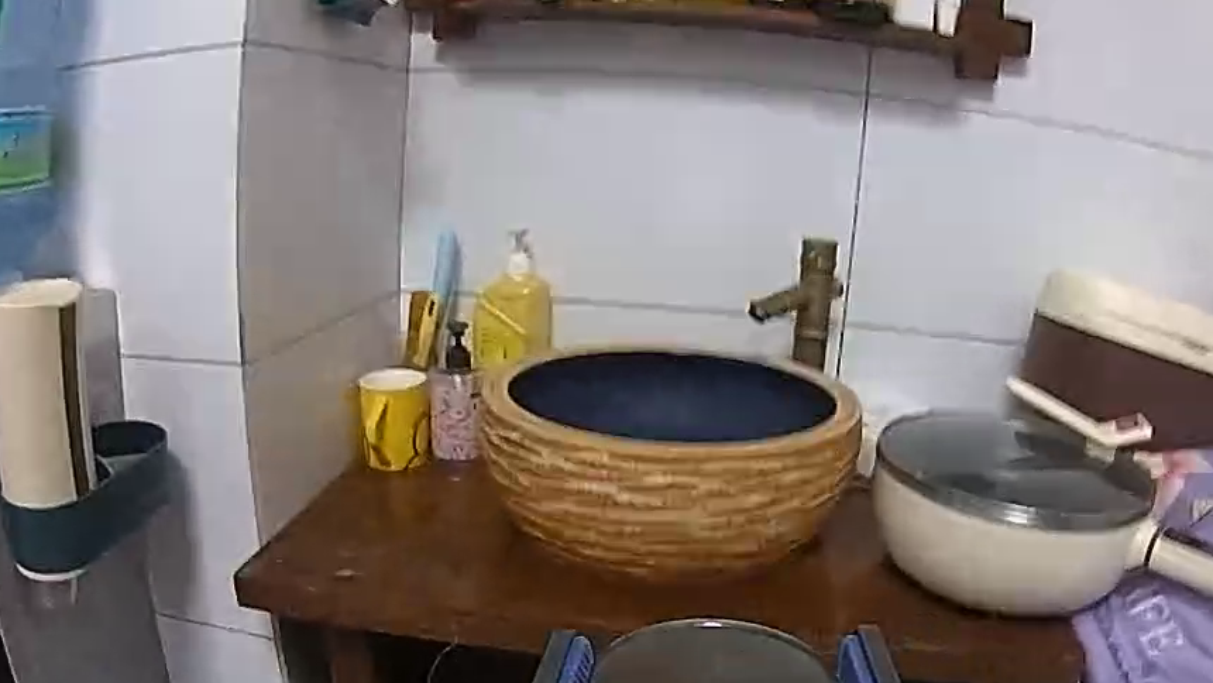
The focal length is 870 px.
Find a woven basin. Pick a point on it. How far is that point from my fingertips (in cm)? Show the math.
Where the fingertips would meet: pixel (719, 653), depth ≈ 13.1 cm
Woven basin: pixel (648, 462), depth ≈ 70.6 cm
Forward = object depth − fingertip depth = 70.6 − 13.1 = 57.5 cm
Right of the fingertips ≈ -5.9 cm
Down from the fingertips ≈ -0.6 cm
Distance = √(forward² + right² + down²) = √(57.5² + (-5.9)² + (-0.6)²) = 57.8 cm
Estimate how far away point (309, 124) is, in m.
0.784
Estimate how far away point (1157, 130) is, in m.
1.013
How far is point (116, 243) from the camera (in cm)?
68.5
